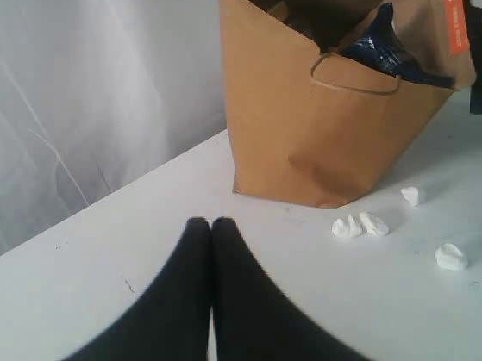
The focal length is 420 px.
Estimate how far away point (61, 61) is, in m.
0.736
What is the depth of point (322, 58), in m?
0.405
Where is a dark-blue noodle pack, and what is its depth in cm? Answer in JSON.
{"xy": [382, 46], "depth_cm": 39.2}
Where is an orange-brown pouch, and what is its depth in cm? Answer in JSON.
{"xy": [440, 25], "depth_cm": 40.0}
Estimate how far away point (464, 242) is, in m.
0.392
